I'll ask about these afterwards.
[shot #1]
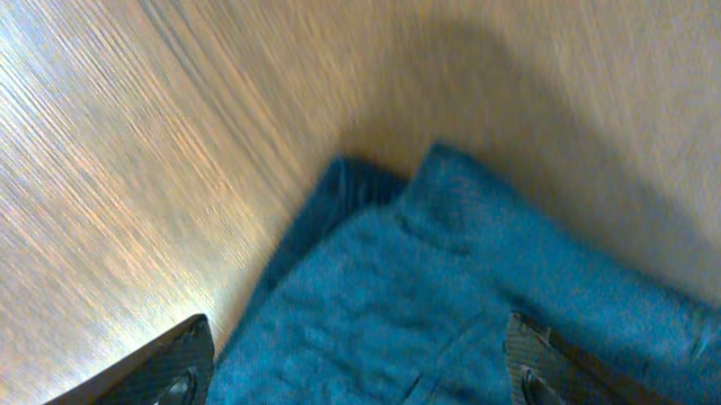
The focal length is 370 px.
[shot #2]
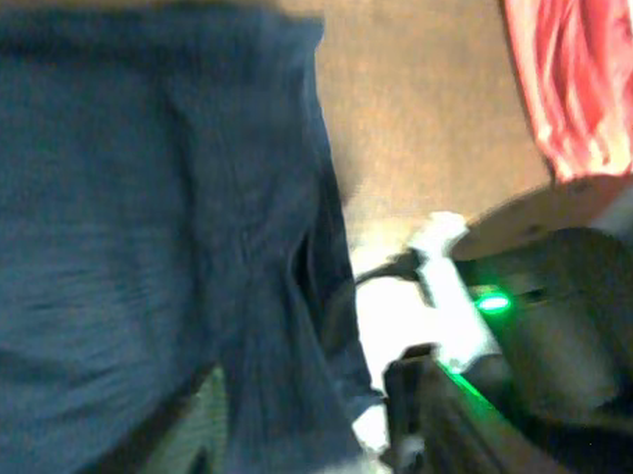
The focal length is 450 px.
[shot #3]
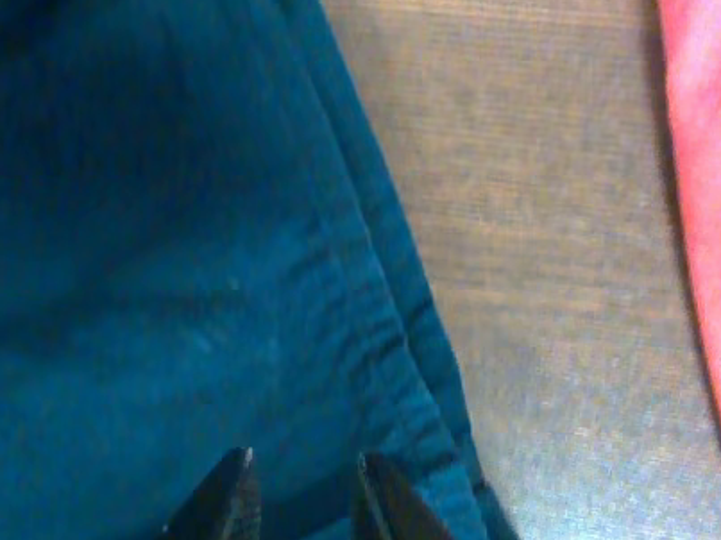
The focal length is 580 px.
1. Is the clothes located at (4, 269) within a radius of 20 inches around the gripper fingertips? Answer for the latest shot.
yes
